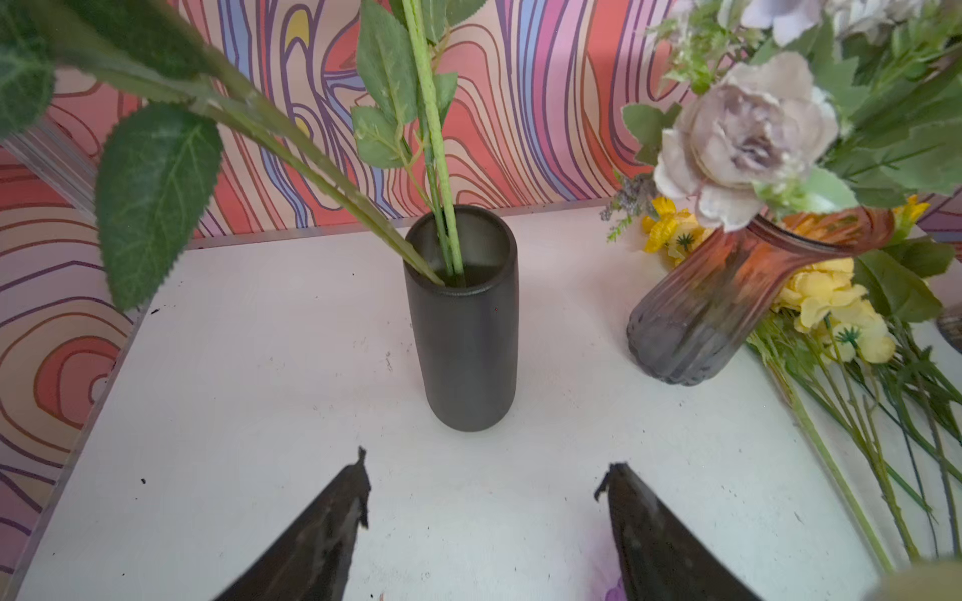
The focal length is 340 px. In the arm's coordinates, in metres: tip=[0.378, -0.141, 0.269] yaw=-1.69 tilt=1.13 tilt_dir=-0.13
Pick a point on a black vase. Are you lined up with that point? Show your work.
Black vase: at (463, 338)
Spot straight below the gripper: (474, 544)
Gap right in the picture ≈ -0.010 m
Gap up in the picture ≈ 0.092 m
Picture right, in the arm's axes = (cos(yaw), sin(yaw)) = (cos(-1.69), sin(-1.69)) = (-0.119, -0.993)
Picture up, in the arm's axes = (-sin(yaw), cos(yaw)) = (0.993, -0.119)
Move = gap right * picture right + gap up * picture up = -0.010 * (-0.119, -0.993) + 0.092 * (0.993, -0.119) = (0.093, -0.001) m
Goal = tip + move = (0.378, -0.141) + (0.093, -0.001) = (0.471, -0.142) m
Length of the move = sqrt(0.093^2 + (-0.001)^2) = 0.093 m
Lined up (within 0.02 m)? 0.093 >= 0.02, so no
